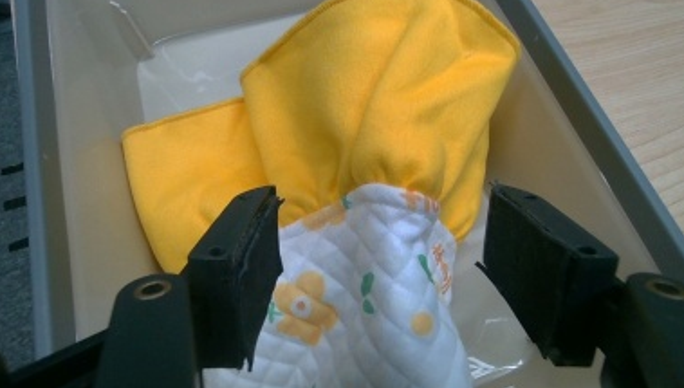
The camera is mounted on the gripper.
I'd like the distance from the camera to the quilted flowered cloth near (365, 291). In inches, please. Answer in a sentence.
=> In this image, the depth of the quilted flowered cloth near (365, 291) is roughly 5.2 inches.
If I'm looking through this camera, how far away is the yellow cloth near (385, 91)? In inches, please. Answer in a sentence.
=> Looking through the camera, the yellow cloth near (385, 91) is about 5.0 inches away.
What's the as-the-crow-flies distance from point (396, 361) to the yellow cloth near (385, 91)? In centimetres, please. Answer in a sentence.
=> Between point (396, 361) and the yellow cloth near (385, 91), the distance is 8.5 centimetres.
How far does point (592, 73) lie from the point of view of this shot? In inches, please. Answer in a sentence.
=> The camera sees point (592, 73) at a depth of 10.3 inches.
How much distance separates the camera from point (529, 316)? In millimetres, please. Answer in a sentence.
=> The z-distance from the camera to point (529, 316) is 83 millimetres.
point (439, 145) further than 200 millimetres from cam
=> no
